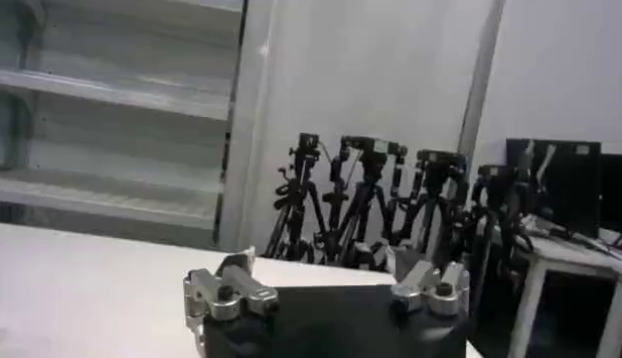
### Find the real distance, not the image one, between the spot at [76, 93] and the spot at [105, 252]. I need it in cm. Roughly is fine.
72

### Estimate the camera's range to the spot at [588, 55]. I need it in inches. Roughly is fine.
67

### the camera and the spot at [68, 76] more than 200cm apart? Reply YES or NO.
NO

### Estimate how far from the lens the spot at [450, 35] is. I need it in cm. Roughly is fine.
164

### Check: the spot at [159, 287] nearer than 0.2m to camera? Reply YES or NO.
NO

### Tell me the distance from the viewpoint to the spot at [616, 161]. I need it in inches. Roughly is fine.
53

